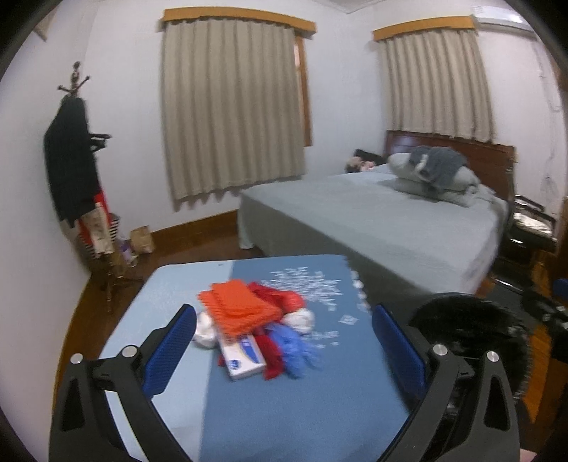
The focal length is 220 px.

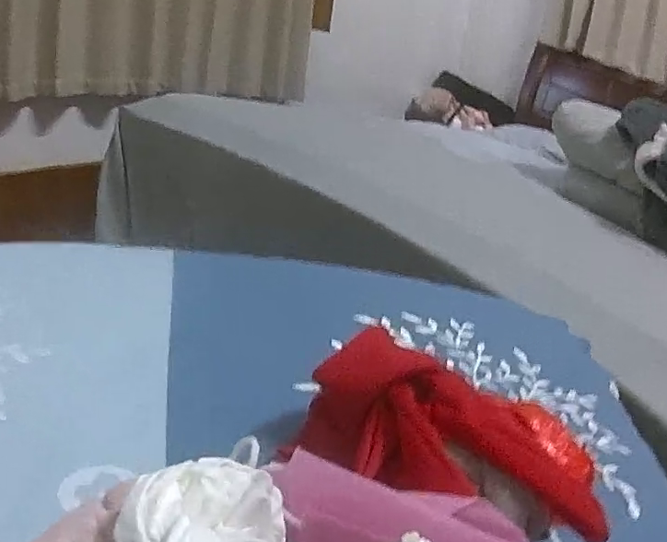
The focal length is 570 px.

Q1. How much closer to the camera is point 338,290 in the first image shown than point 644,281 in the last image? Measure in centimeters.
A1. 44.4

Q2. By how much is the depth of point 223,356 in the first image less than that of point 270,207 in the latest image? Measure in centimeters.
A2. 72.2

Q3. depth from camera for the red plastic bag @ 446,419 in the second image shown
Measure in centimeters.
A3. 19.0

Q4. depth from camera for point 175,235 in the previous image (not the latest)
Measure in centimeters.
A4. 207.4

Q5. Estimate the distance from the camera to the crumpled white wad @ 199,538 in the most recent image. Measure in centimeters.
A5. 10.9

